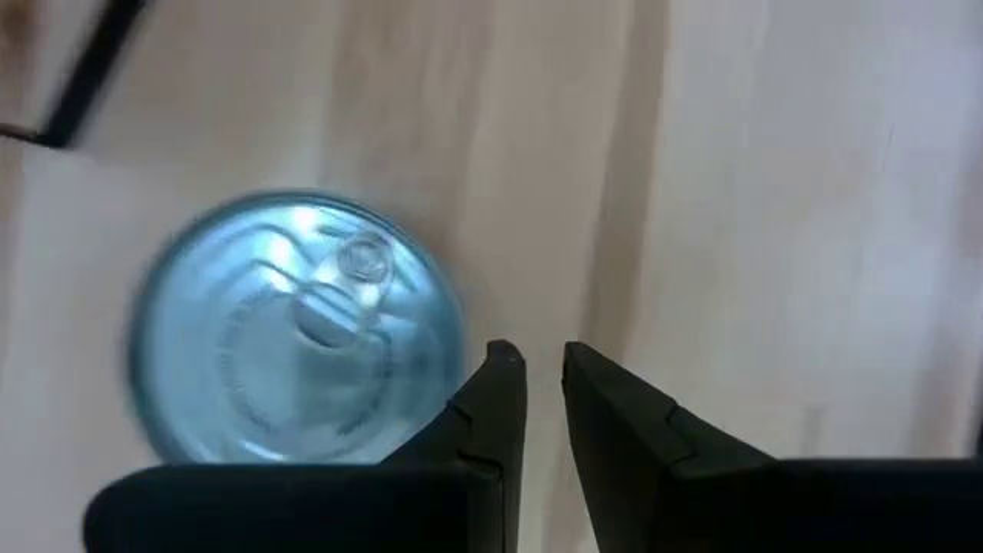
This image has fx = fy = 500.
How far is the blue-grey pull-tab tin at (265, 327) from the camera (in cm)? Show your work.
Actual span ≈ 9.6 cm
Edge pixels: (129, 327), (461, 327)
Span in the image = 461 − 129 = 332 px
Distance = focal length × actual span ÷ span in the image = 500 × 9.6 ÷ 332 = 14.5 cm
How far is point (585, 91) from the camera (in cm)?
15.2
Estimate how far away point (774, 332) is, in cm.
15.9
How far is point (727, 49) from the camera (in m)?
0.155
